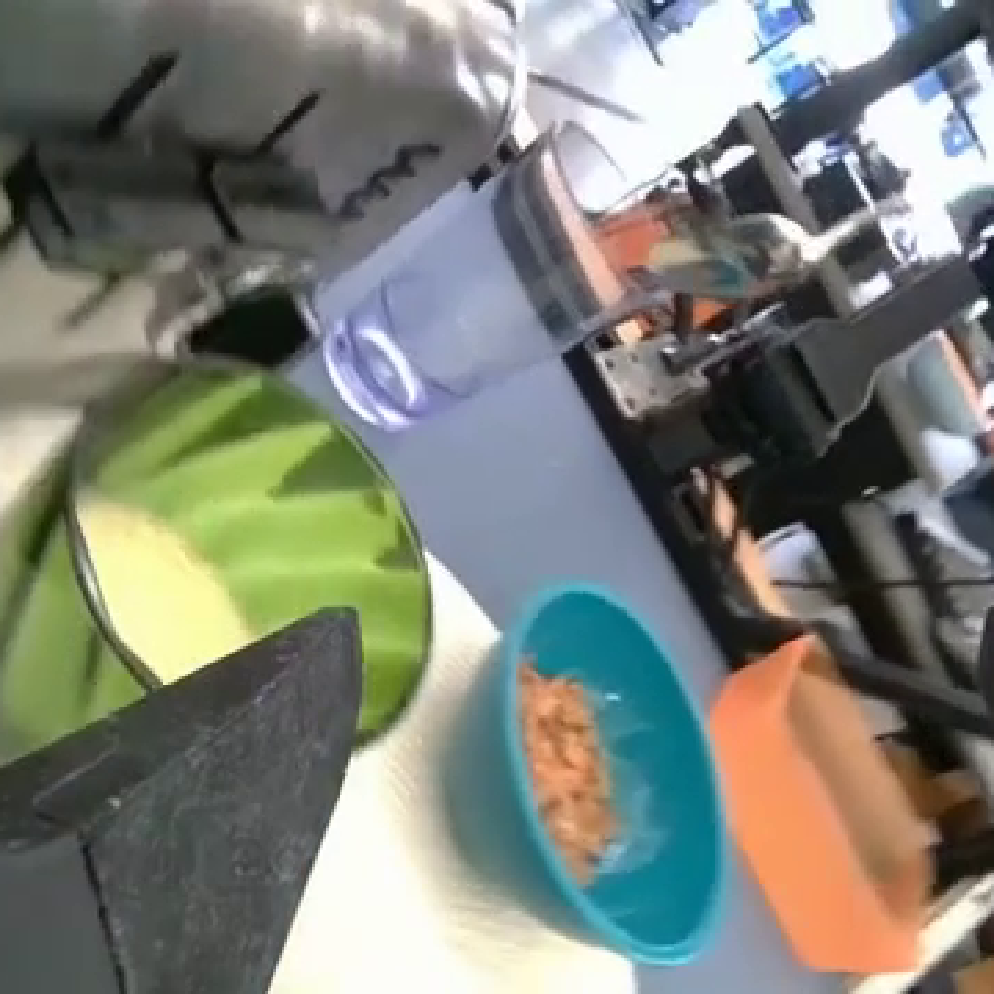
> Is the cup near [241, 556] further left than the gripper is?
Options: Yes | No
Yes
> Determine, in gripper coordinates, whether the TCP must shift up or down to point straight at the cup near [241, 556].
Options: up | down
down
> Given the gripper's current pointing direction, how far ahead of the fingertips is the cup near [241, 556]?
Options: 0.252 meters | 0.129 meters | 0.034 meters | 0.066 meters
0.129 meters
